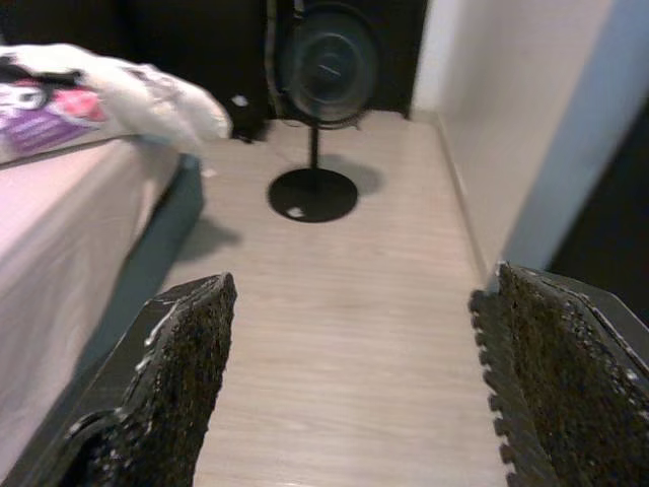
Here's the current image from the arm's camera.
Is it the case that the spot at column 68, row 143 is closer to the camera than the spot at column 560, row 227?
yes
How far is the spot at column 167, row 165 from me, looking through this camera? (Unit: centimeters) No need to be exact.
102 cm
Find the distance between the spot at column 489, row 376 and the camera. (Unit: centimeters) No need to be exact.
92 cm
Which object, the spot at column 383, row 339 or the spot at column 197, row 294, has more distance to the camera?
the spot at column 383, row 339
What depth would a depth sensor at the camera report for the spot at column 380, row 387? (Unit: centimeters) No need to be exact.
90 cm
